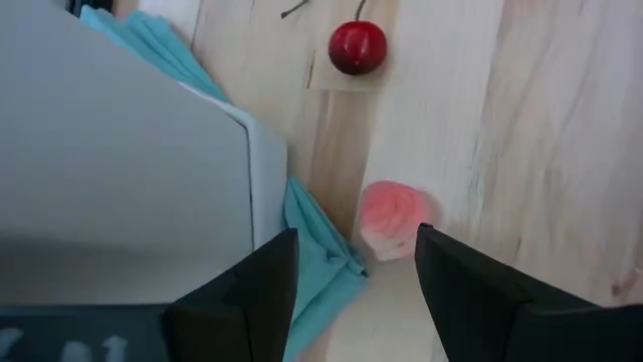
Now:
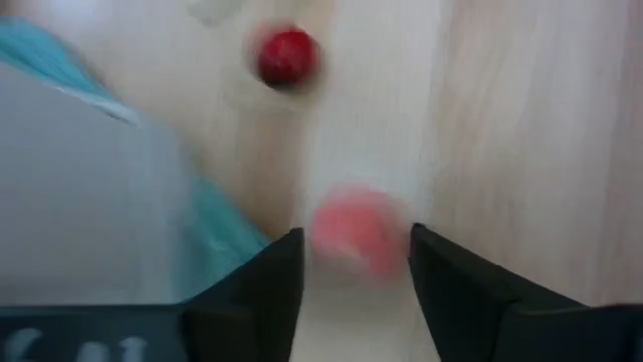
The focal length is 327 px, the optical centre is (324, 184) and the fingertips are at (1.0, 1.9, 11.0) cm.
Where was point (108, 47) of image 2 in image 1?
[213, 42]
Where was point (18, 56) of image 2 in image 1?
[147, 43]
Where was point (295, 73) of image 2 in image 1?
[368, 62]
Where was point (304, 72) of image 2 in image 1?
[374, 63]
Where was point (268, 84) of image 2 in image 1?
[343, 72]
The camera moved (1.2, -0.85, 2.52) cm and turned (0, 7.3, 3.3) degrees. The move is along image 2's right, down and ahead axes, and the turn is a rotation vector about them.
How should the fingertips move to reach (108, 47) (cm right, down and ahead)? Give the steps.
In image 1: (213, 42)
Lens distortion: small
Without the rotation = (213, 42) rotated by (0, -7.3, -3.3) degrees = (156, 42)
Shift in x = 156 - 108 = 48 px
Pixels from centre = 156 - 324 = -168 px
Depth = (focal length * move right - pixels from centre * move ahead) / shift = (327 * 1.2 - (-168) * 2.52) / 48 = (392.4 - (-423.36)) / 48 = 815.76 / 48 = 17.0 cm
Right of the camera: about -11.5 cm
Down from the camera: about -7.2 cm
Offset = (right, down, depth) - fingertips = (-11.5, -7.2, 17.0) - (1.0, 1.9, 11.0) = (-12.5, -9.1, 6.0) cm
Between the fingers? no
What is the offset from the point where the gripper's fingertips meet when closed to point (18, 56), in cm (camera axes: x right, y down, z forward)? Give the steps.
In image 1: (147, 43)
Lens distortion: small
Without the rotation = (147, 43) rotated by (0, -7.3, -3.3) degrees = (80, 44)
Shift in x = 80 - 18 = 62 px
Pixels from centre = 80 - 324 = -244 px
Depth = (focal length * move right - pixels from centre * move ahead) / shift = (327 * 1.2 - (-244) * 2.52) / 62 = (392.4 - (-614.88)) / 62 = 1007.28 / 62 = 16.2 cm
Right of the camera: about -15.4 cm
Down from the camera: about -6.4 cm
Offset = (right, down, depth) - fingertips = (-15.4, -6.4, 16.2) - (1.0, 1.9, 11.0) = (-16.4, -8.3, 5.2) cm
Between the fingers? no
